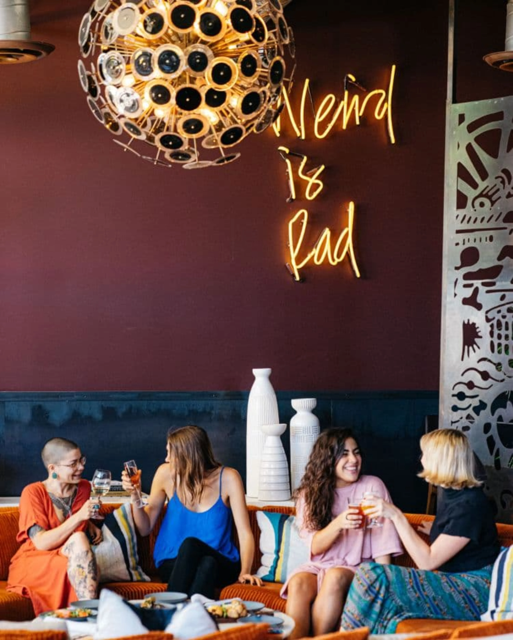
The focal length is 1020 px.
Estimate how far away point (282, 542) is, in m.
5.652
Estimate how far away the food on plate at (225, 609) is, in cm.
435.2
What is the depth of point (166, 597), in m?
4.641
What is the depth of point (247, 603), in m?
4.492
